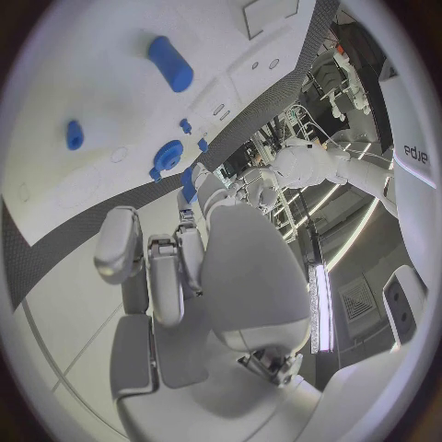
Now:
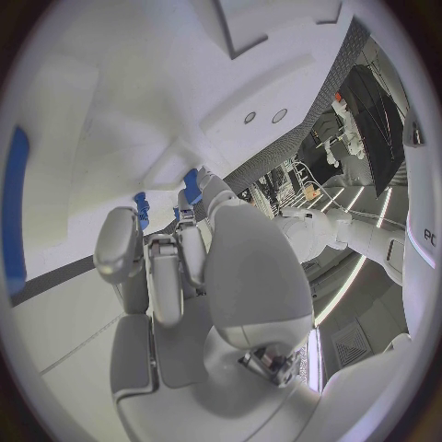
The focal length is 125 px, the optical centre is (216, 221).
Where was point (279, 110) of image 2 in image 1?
[273, 59]
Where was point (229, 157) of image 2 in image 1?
[241, 96]
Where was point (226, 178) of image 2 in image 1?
[236, 118]
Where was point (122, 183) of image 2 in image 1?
[179, 105]
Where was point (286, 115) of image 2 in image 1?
[279, 63]
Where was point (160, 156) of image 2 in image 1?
[204, 88]
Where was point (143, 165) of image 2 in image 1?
[193, 93]
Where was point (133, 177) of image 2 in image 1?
[186, 101]
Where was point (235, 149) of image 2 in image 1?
[245, 89]
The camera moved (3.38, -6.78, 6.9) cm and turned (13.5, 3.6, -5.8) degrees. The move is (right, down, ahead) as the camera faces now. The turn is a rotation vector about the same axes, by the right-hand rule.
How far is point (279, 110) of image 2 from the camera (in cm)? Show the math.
Same point in image 1: (273, 59)
Lens distortion: too large to triangulate
Estimated depth ≈ 10.8 cm
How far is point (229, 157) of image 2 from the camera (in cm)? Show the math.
Same point in image 1: (241, 96)
Lens distortion: too large to triangulate
Estimated depth ≈ 17.1 cm
